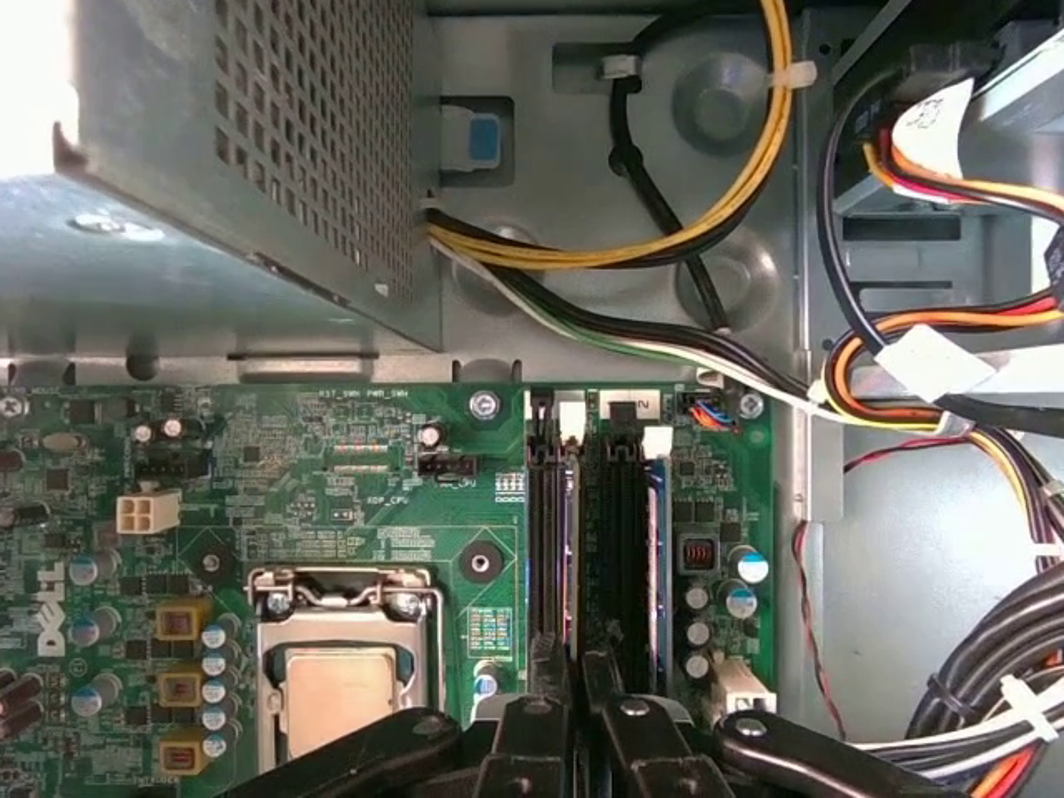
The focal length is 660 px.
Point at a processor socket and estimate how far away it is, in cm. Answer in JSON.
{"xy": [349, 649], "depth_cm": 17.6}
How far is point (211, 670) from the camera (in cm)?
17.4
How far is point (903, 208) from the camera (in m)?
0.17
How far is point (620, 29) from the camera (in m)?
0.19
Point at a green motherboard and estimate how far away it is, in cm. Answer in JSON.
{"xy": [187, 527], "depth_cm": 18.2}
